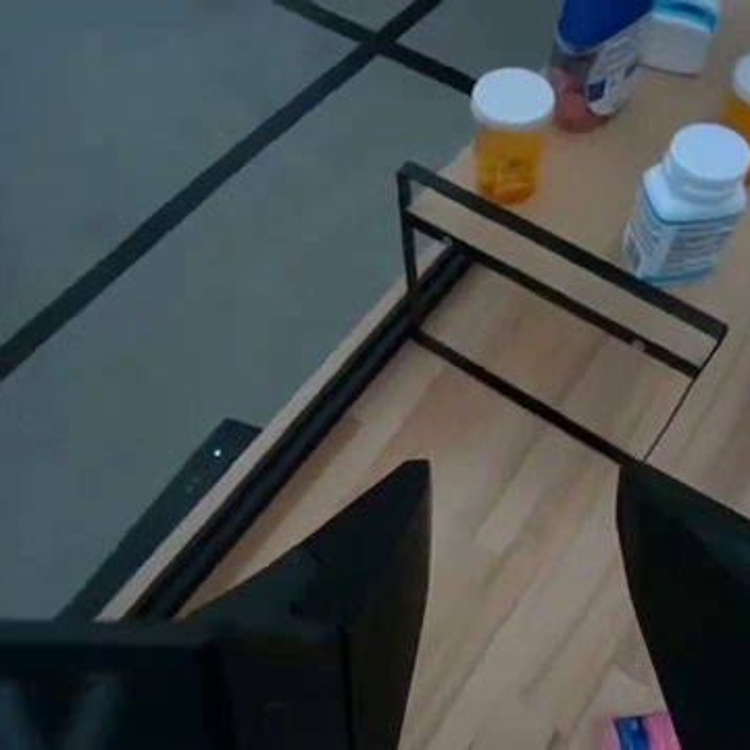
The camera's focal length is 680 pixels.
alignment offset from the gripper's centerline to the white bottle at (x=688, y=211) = 9.6 cm to the right / 2.1 cm up
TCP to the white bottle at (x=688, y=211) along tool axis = 24.8 cm
